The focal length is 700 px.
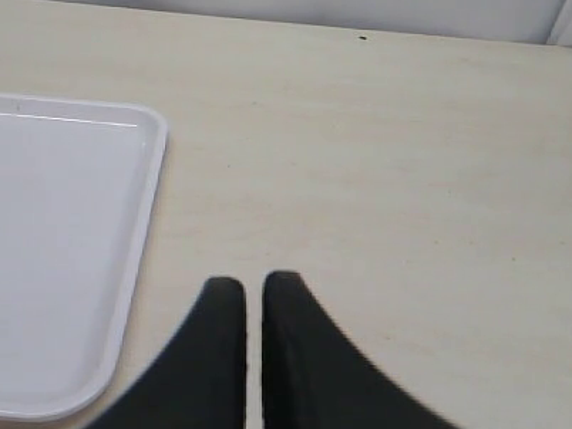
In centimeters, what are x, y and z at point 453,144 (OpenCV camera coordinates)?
(12.7, -5.4, 54.6)

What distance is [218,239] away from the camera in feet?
1.407

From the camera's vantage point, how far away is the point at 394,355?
1.235 ft

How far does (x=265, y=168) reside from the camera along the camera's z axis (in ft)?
1.617

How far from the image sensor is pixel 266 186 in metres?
0.477

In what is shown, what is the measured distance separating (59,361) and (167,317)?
0.196ft

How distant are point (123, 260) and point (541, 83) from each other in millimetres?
428

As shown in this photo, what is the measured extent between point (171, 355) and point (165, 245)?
33.7 cm

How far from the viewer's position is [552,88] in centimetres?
63.8

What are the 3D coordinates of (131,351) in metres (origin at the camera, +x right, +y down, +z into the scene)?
(-0.078, 0.069, 0.356)

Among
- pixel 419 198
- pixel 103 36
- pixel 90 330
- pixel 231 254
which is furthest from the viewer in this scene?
pixel 103 36

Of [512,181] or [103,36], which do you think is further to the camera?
[103,36]

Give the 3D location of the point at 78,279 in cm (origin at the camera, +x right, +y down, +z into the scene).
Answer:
(-11.6, 3.6, 38.9)

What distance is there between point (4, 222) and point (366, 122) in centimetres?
28.5

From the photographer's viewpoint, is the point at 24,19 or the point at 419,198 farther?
the point at 24,19

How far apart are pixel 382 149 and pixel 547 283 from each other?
152 millimetres

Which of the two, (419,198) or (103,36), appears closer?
(419,198)

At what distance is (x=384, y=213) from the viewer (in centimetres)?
46.9

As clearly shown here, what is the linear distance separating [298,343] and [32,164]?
41.2 cm

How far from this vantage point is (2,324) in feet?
1.174

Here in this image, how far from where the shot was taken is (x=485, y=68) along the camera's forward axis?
65.8 cm

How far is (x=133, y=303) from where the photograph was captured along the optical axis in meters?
0.381

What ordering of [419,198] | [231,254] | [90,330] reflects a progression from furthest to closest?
[419,198] > [231,254] > [90,330]
